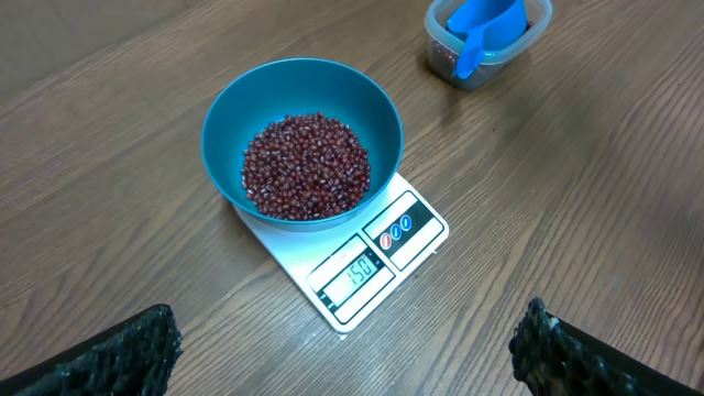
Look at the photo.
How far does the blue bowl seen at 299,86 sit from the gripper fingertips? About 301 mm
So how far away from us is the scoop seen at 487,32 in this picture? About 398 mm
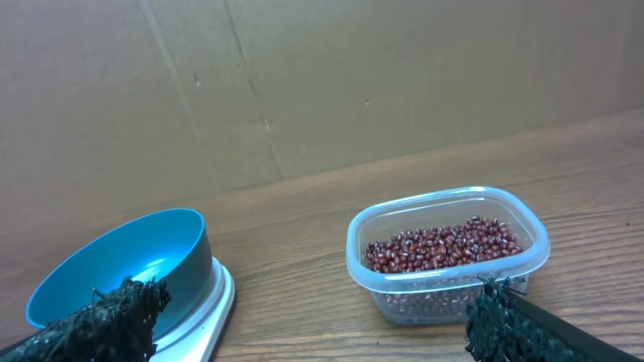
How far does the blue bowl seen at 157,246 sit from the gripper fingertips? About 371 mm
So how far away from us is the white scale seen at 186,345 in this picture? About 306 mm
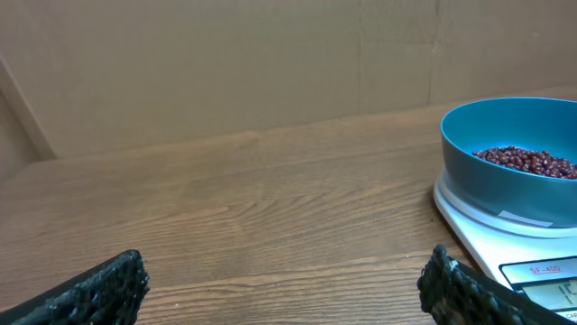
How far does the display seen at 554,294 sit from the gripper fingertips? About 251 mm
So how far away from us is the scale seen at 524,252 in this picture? About 254 mm
